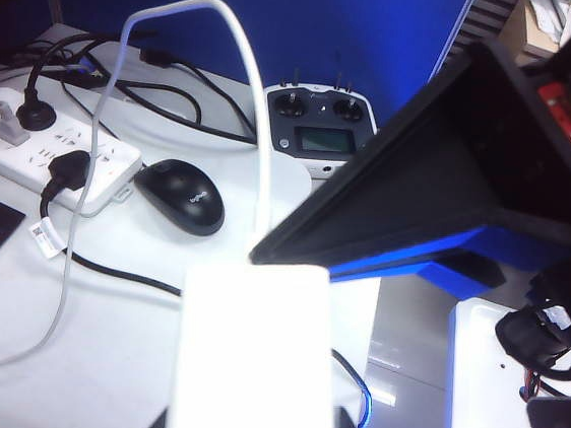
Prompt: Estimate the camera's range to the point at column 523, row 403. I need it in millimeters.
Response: about 487mm

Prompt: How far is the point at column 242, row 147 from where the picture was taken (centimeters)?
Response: about 58.7cm

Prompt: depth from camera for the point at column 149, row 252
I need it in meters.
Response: about 0.467m

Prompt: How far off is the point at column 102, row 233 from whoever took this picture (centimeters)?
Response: about 47.0cm

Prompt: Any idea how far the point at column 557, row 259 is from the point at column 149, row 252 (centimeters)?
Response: about 40.3cm

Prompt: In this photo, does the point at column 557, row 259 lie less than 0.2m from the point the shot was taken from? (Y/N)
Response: Y

